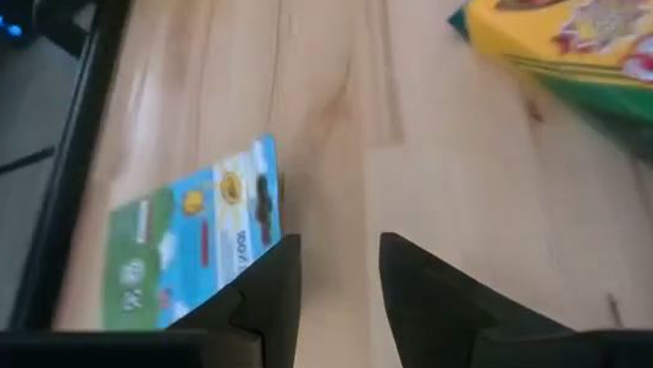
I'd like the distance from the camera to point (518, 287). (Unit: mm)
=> About 141 millimeters
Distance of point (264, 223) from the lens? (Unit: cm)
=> About 16.7 centimeters
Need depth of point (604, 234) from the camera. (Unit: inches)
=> About 5.3 inches
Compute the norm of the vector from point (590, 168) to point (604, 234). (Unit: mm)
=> About 24 millimeters
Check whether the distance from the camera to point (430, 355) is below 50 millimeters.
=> No
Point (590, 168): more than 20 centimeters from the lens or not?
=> No
